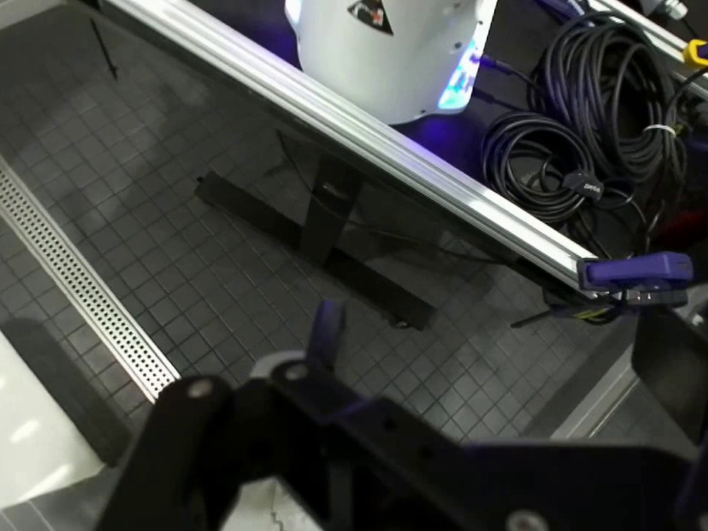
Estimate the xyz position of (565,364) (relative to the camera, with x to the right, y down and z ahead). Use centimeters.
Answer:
(51.2, 24.1, 127.7)

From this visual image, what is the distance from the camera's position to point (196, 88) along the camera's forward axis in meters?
1.270

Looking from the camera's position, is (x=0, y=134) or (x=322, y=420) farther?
(x=0, y=134)

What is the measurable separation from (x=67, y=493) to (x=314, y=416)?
85.2 centimetres

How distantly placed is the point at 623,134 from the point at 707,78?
102 mm

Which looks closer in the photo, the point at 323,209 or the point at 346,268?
the point at 323,209

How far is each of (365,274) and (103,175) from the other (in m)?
0.592

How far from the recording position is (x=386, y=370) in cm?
120.0

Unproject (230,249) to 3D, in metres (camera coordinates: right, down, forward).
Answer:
(-0.264, -0.034, 1.188)

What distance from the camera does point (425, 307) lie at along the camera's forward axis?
4.003 ft

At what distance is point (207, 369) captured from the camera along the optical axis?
1118mm

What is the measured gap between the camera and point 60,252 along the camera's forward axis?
1.127 m

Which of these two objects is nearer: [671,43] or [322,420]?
[322,420]

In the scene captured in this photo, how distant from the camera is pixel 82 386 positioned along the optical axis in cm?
107.0

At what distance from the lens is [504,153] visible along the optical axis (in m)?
0.453

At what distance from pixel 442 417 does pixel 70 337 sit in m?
0.776

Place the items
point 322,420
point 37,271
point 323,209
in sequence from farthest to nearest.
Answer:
1. point 37,271
2. point 323,209
3. point 322,420

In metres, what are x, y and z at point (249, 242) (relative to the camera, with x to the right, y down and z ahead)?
(-0.226, -0.051, 1.200)

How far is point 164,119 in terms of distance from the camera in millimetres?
1238

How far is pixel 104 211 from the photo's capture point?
3.817 ft

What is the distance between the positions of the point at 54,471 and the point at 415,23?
1021mm

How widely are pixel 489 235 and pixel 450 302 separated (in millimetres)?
823

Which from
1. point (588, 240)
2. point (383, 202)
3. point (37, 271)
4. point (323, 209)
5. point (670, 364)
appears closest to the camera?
point (670, 364)
